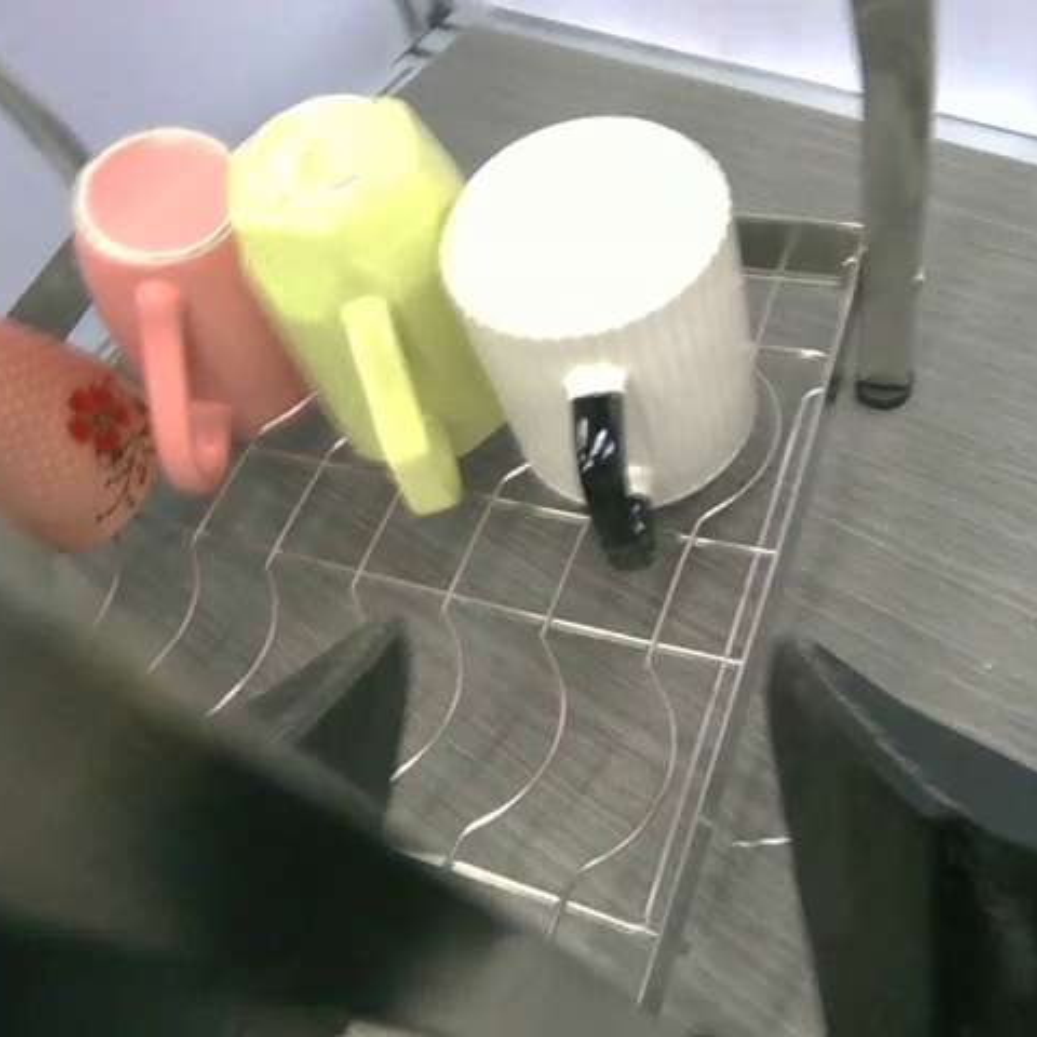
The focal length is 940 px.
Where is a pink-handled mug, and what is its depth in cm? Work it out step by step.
Pixel: (150, 199)
Edges: (130, 136), (230, 442)
Size in pixels = √((230 - 130)² + (442 - 136)²) = 322 px
Physical size ≈ 10.9 cm
Distance from the camera = focal length · physical size / size in pixels = 940 · 10.9 / 322 = 31.8 cm
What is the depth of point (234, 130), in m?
0.571
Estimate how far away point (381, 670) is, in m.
0.119
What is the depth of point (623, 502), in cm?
26.4
